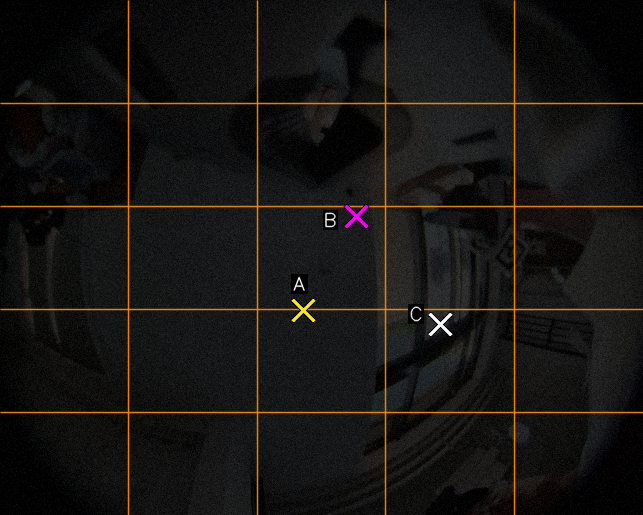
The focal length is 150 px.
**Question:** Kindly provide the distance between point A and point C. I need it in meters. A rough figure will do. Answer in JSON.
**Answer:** {"value_m": 2.11}

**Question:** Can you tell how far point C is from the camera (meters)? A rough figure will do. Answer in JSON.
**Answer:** {"value_m": 1.72}

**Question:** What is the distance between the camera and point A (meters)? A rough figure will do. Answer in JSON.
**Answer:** {"value_m": 0.88}

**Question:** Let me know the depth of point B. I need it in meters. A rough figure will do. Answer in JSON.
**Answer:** {"value_m": 0.98}

